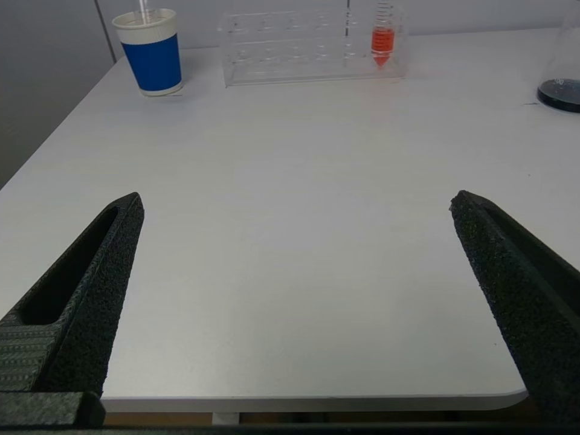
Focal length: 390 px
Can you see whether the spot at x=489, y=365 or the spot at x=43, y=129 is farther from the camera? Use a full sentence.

Of the spot at x=489, y=365 and the spot at x=43, y=129, the camera is farther from the spot at x=43, y=129.

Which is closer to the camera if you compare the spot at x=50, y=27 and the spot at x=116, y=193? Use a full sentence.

Of the spot at x=50, y=27 and the spot at x=116, y=193, the lower depth value goes to the spot at x=116, y=193.

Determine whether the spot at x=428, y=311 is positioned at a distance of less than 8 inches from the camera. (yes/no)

no

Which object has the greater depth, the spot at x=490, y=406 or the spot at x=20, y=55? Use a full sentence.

Comparing the spot at x=490, y=406 with the spot at x=20, y=55, the object at greater depth is the spot at x=20, y=55.

